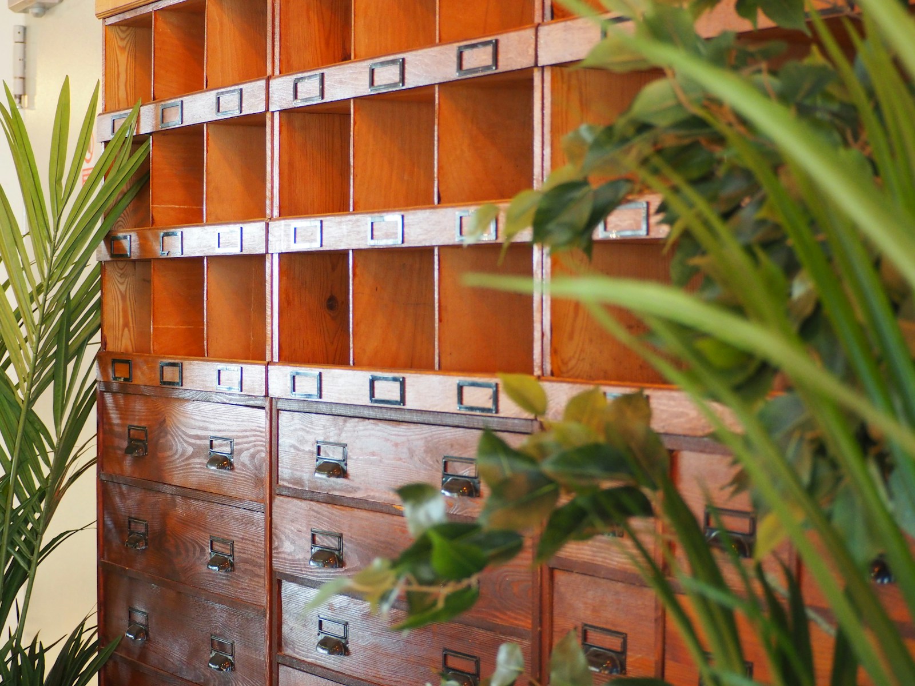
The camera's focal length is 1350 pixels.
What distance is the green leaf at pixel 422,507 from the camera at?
1.72 metres
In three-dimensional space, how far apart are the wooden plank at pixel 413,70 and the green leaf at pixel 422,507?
1.64 metres
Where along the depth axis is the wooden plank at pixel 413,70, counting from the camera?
3.13 metres
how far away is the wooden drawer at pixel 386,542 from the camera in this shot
3.19 metres
